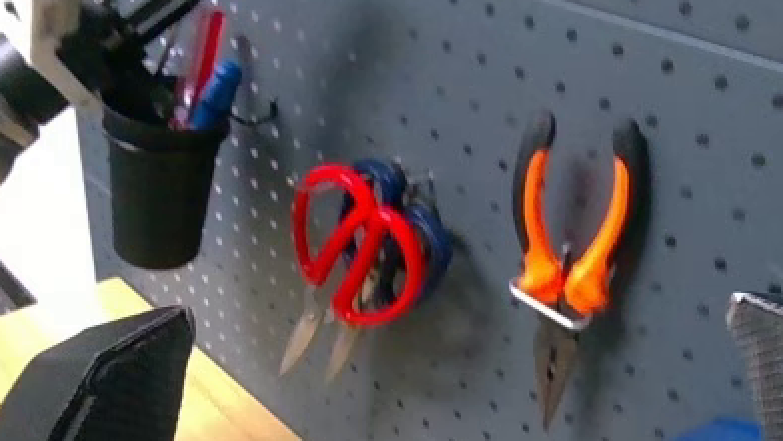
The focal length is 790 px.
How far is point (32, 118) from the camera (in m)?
0.387
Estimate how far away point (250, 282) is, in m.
0.628
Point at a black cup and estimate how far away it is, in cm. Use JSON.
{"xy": [158, 166], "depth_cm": 48.2}
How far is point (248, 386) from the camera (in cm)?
68.7
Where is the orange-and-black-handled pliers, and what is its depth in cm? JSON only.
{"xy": [568, 292], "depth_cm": 36.8}
